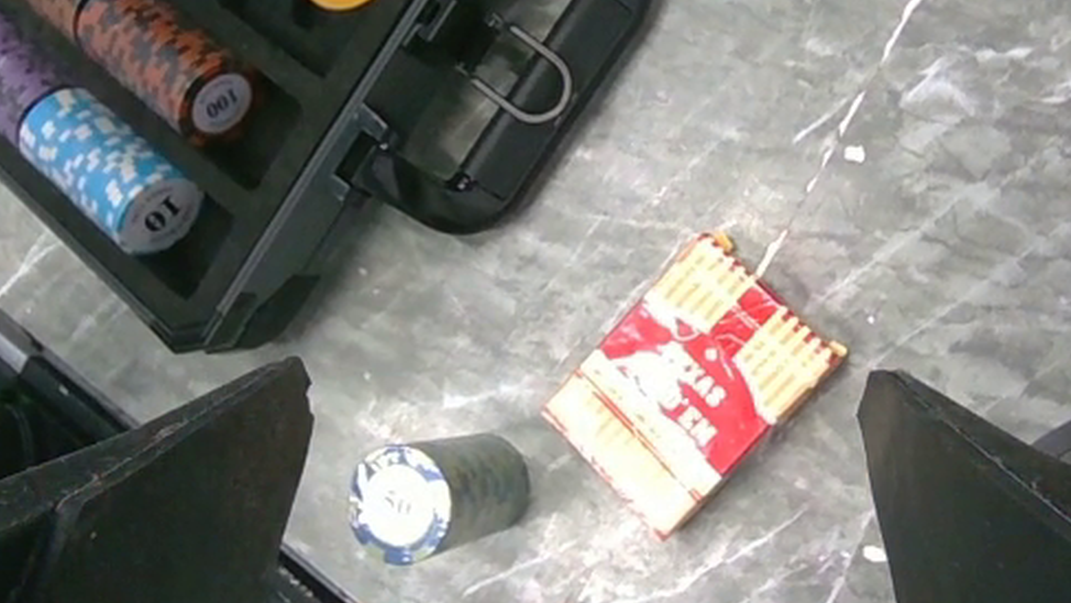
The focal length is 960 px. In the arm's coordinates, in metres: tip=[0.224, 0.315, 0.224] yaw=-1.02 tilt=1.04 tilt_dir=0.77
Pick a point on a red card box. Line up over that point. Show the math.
Red card box: at (693, 379)
Going straight down, the gripper lands at: (791, 389)
Gap right in the image: about -0.034 m
Gap up in the image: about 0.003 m
Image right, in the arm's axes = (cos(yaw), sin(yaw)) = (cos(-1.02), sin(-1.02)) = (0.523, -0.852)
Image up, in the arm's axes = (-sin(yaw), cos(yaw)) = (0.852, 0.523)
Move = gap right * image right + gap up * image up = -0.034 * (0.523, -0.852) + 0.003 * (0.852, 0.523) = (-0.015, 0.031) m
New position = tip + move = (0.224, 0.315) + (-0.015, 0.031) = (0.209, 0.346) m
Length of the move = sqrt((-0.015)^2 + 0.031^2) = 0.034 m
Lined up to begin with (within 0.02 m)? 0.034 >= 0.02, so no
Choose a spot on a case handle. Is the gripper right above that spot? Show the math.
Case handle: at (546, 71)
Going straight down, the gripper lands at: (791, 389)
Gap right in the image: about -0.091 m
Gap up in the image: about 0.120 m
Image right, in the arm's axes = (cos(yaw), sin(yaw)) = (cos(-1.02), sin(-1.02)) = (0.523, -0.852)
Image up, in the arm's axes = (-sin(yaw), cos(yaw)) = (0.852, 0.523)
Move = gap right * image right + gap up * image up = -0.091 * (0.523, -0.852) + 0.120 * (0.852, 0.523) = (0.055, 0.140) m
New position = tip + move = (0.224, 0.315) + (0.055, 0.140) = (0.279, 0.455) m
Length of the move = sqrt(0.055^2 + 0.140^2) = 0.150 m
Lined up (within 0.02 m)? 0.150 >= 0.02, so no
